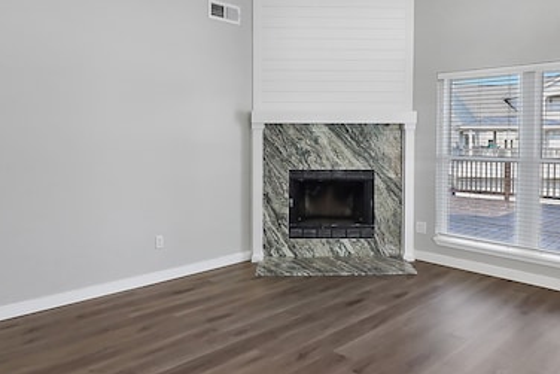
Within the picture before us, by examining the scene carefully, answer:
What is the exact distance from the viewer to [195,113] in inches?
188

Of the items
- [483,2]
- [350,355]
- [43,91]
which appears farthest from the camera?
[483,2]

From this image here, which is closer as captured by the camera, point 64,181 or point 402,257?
point 64,181

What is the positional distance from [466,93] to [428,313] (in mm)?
2463

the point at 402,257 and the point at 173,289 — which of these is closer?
the point at 173,289

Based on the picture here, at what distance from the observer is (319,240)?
5.28 meters

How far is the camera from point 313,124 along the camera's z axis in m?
5.16

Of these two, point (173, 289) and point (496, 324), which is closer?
point (496, 324)

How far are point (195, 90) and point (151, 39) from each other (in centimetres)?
67

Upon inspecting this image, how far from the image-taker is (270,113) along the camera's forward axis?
505cm

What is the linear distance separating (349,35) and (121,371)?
404cm

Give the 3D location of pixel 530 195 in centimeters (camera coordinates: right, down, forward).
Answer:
(250, 8, 442)

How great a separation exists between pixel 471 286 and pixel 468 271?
0.51 m

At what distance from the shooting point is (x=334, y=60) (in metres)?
5.12

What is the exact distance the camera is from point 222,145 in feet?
16.6

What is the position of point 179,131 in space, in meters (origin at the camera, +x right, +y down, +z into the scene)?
(-1.02, -0.57, 4.64)

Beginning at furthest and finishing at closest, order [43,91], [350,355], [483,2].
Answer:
[483,2]
[43,91]
[350,355]

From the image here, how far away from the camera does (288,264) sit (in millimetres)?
5039

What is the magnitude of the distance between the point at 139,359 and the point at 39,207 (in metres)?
1.63

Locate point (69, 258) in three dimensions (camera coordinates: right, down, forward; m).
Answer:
(-1.78, 0.60, 3.95)

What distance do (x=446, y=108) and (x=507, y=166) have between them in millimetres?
901

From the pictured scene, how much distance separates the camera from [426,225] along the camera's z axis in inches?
203

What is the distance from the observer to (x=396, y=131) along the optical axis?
5139 millimetres
